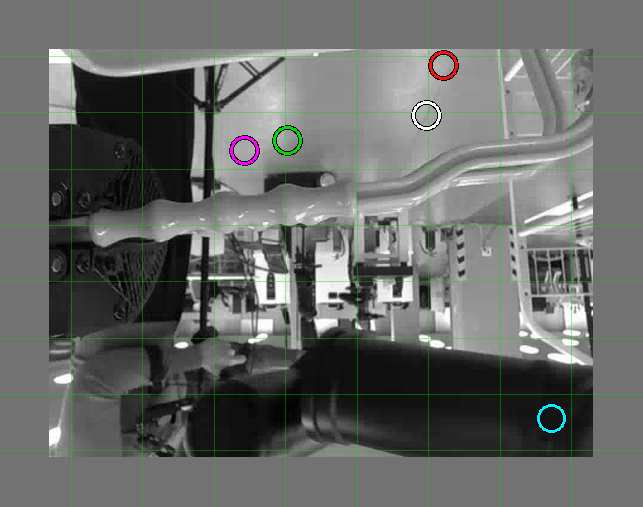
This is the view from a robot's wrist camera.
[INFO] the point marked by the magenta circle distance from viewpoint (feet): 10
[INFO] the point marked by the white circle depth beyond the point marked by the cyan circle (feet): 7
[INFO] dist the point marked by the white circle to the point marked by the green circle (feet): 3
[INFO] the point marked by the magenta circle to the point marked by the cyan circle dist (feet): 9
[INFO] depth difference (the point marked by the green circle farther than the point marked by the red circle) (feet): 3
